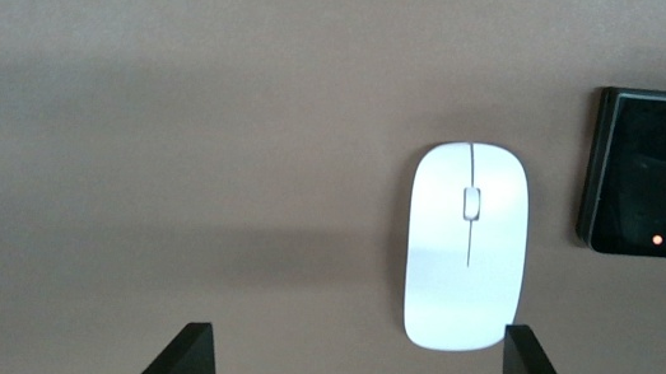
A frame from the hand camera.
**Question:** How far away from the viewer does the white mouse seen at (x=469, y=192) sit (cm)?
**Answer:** Roughly 23.2 cm

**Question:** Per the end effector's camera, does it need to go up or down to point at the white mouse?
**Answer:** Up

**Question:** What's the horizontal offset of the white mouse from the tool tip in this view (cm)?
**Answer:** 4.7 cm to the right

